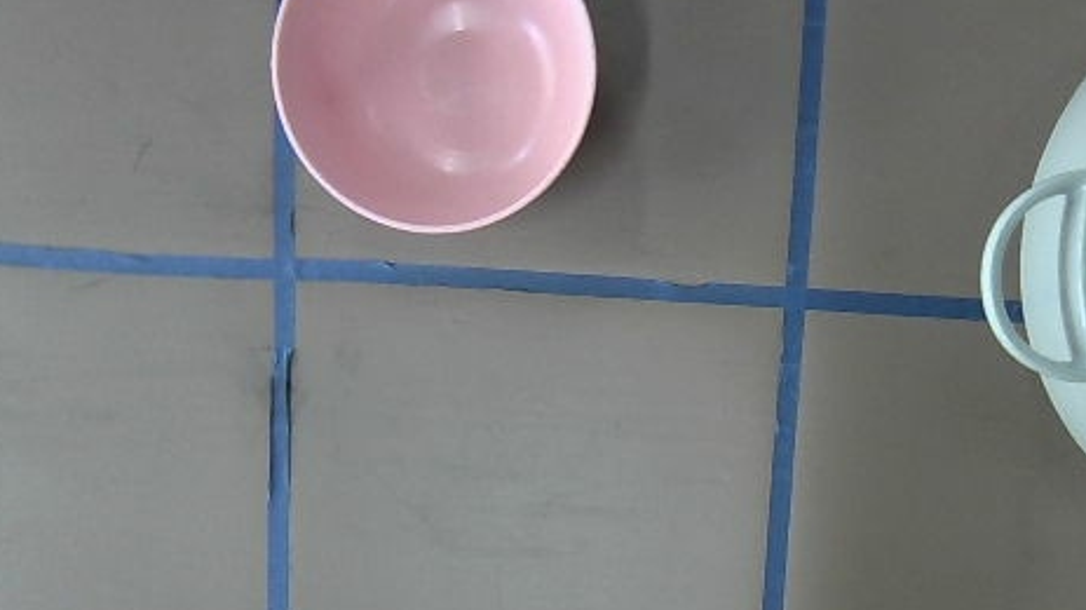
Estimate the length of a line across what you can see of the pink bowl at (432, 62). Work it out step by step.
Physical size ~ 13.4 cm
Opposite edges: (273, 63), (594, 63)
Size in the image = 594 - 273 = 321 px
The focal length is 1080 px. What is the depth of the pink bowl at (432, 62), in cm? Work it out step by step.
Distance = focal length * physical size / size in the image = 1080 * 13.4 / 321 = 45.1 cm
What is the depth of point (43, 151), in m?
0.52
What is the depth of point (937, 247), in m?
0.49
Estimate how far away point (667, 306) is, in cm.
50.1
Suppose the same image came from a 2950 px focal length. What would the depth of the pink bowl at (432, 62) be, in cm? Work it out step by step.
Distance = focal length * physical size / size in the image = 2950 * 13.4 / 321 = 123.1 cm
